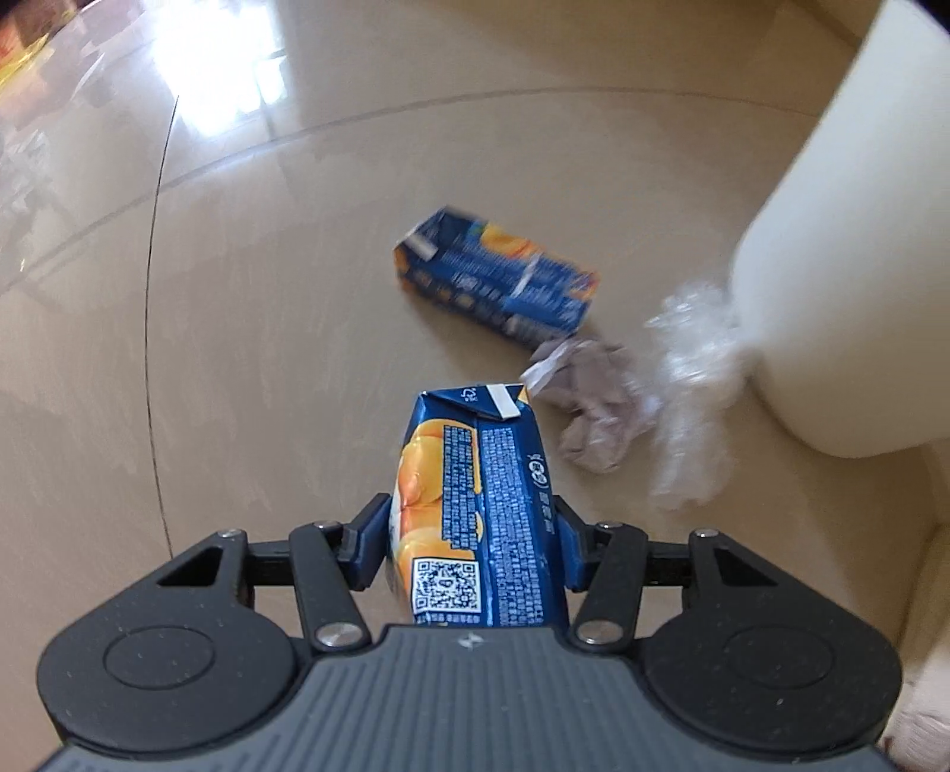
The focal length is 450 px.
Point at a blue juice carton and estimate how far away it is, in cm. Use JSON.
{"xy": [503, 279], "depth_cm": 23.4}
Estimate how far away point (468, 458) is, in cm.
12.8
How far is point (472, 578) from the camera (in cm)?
10.1
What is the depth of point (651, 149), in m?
0.334
